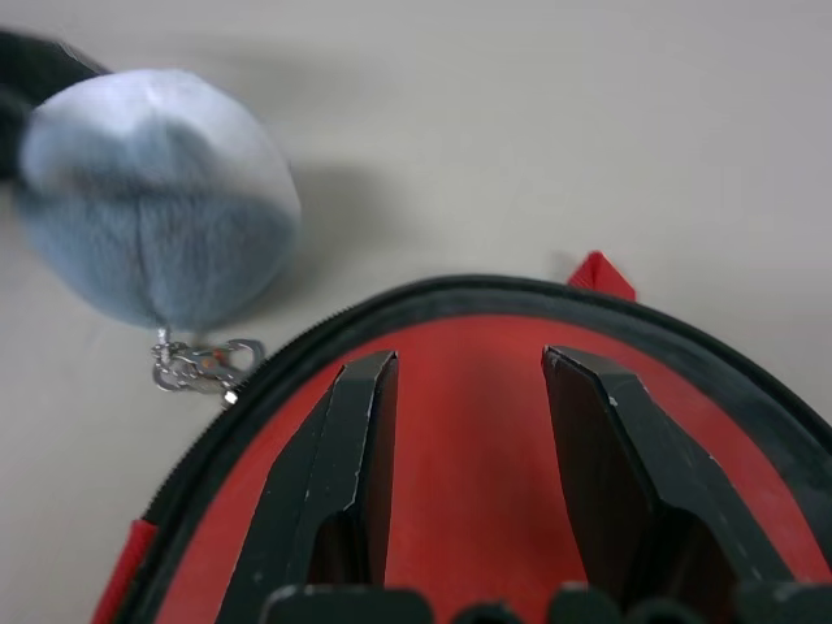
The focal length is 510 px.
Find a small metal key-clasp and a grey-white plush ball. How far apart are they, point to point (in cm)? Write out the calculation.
Small metal key-clasp: pixel (196, 365), depth ~ 16.3 cm
Grey-white plush ball: pixel (156, 194), depth ~ 12.7 cm
Offset across the image ~ 4.7 cm
Depth offset = 16.3 - 12.7 = 3.6 cm
Distance = sqrt(offset across the image**2 + depth offset**2) = sqrt(4.7**2 + 3.6**2) = 5.9 cm
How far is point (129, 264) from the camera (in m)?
0.13
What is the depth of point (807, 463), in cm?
12.6
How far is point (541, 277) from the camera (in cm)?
17.1
